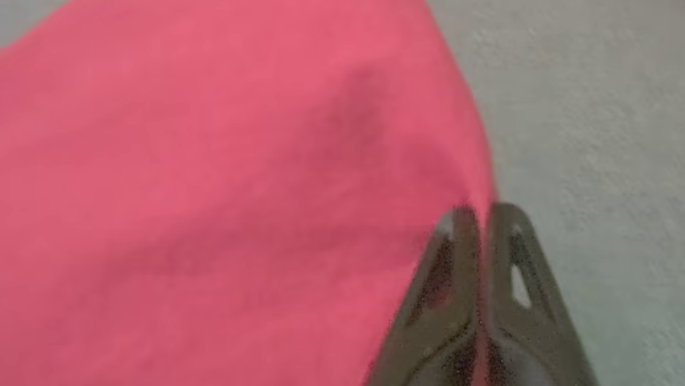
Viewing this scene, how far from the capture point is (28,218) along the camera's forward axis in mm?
185

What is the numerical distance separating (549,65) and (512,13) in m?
0.033

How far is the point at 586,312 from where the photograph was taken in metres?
0.187

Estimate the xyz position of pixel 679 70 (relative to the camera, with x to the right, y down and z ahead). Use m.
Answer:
(0.144, -0.053, 0.258)

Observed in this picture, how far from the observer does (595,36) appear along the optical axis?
0.266 m

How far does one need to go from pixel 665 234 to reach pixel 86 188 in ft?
0.576

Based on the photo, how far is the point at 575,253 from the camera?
19.9 cm

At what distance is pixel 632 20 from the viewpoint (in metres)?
0.278

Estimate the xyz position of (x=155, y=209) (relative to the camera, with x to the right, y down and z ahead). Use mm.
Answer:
(-47, 4, 180)

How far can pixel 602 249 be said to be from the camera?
200 millimetres

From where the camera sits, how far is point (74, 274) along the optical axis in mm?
173

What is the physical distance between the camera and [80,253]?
0.176m

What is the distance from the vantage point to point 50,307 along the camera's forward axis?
167 millimetres

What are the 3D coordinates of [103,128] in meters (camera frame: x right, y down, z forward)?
(-0.066, -0.018, 0.199)
